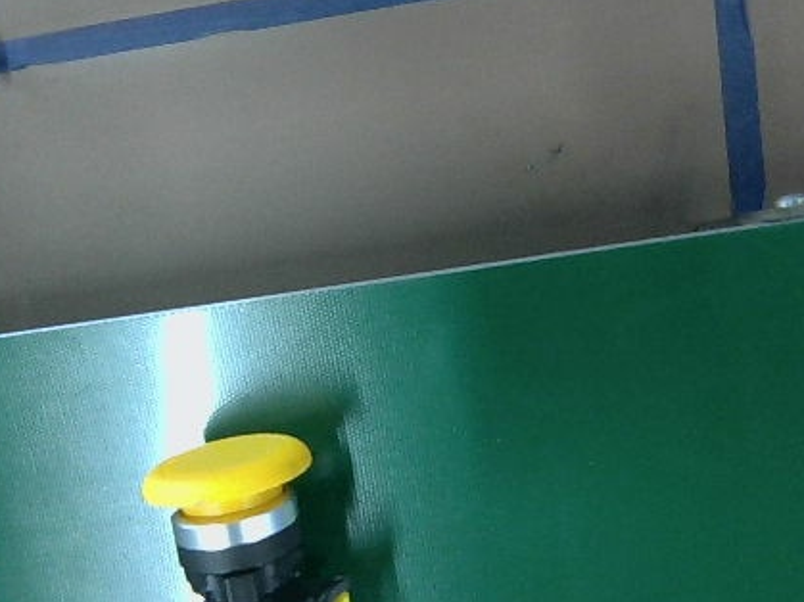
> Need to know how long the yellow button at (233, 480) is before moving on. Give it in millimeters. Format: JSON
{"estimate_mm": 38}
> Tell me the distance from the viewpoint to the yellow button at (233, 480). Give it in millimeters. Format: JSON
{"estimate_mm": 204}
